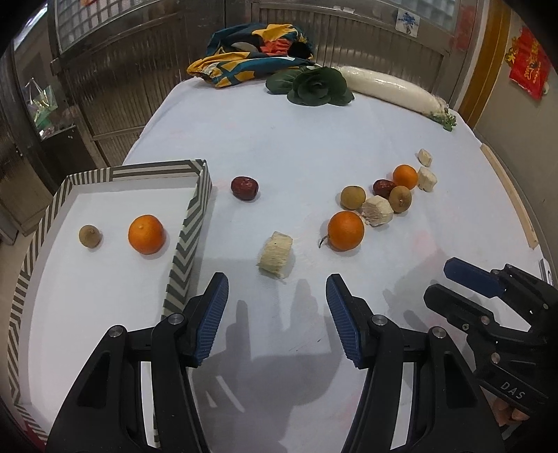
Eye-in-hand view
Q: So how far is the colourful cloth at pixel (251, 52) from the striped tray at pixel (195, 209)? Give it in millimeters.
A: About 430 millimeters
Q: Is the dark red fruit at pixel (245, 188) less than 99 millimeters away from where the picture was taken? Return a boolean.
A: False
Q: Tell me how far it is between pixel (264, 404) and the orange at pixel (345, 231). Give it in millimeters.
A: About 143 millimeters
Q: Find the distance between the orange at pixel (345, 231) and the camera. Give it in millimeters.
A: About 161 millimeters
Q: how far away is the striped tray at pixel (195, 209) from the camera in this shot
Give it in millimeters.
A: About 165 millimeters
Q: the depth at the long white radish at pixel (391, 89)? Give it in millimeters.
A: About 361 millimeters
Q: Where along the depth axis is pixel (455, 263), counting from the camera? Give it in millimeters.
A: About 124 millimeters
